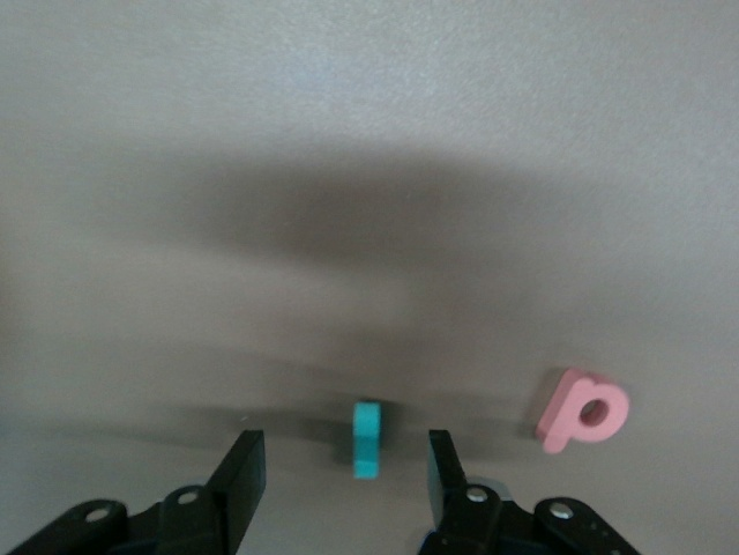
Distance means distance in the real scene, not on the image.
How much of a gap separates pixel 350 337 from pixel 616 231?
0.310 feet

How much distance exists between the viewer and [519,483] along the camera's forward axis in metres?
0.177

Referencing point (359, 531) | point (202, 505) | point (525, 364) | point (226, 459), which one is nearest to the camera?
point (202, 505)

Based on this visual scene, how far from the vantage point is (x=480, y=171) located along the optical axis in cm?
13.8

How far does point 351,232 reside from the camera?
14.4 cm

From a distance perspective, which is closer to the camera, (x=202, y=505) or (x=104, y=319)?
(x=202, y=505)

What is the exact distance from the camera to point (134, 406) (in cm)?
16.4

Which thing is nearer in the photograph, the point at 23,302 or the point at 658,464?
the point at 23,302

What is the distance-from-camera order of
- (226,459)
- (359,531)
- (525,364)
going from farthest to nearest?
(359,531)
(525,364)
(226,459)

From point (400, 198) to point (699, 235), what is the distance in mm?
99

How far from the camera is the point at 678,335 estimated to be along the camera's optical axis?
15.7cm

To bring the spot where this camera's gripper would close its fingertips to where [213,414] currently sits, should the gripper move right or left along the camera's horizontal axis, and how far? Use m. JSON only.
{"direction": "left", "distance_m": 0.049}

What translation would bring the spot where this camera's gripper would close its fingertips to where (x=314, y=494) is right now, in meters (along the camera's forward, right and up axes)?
(0.013, -0.013, -0.022)

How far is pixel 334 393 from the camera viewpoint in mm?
163

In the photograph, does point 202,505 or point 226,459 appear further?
point 226,459

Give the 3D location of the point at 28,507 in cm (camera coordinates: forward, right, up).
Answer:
(17.9, -13.9, -9.0)

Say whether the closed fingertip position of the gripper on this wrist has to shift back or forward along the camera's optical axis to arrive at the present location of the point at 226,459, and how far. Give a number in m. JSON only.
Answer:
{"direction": "back", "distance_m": 0.029}

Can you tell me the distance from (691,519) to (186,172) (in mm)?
235

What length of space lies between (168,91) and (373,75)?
0.199 ft

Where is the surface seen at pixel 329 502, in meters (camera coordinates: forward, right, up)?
(0.179, -0.017, -0.088)

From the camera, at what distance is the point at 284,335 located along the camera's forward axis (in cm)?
15.5

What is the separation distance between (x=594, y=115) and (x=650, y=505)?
0.156m

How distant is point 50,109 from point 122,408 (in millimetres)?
104

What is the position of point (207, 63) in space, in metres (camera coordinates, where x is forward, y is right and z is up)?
(0.128, -0.048, 0.063)

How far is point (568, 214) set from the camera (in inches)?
5.61

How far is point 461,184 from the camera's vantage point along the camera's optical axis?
0.457ft

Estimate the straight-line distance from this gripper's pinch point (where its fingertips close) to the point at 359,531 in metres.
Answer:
0.045
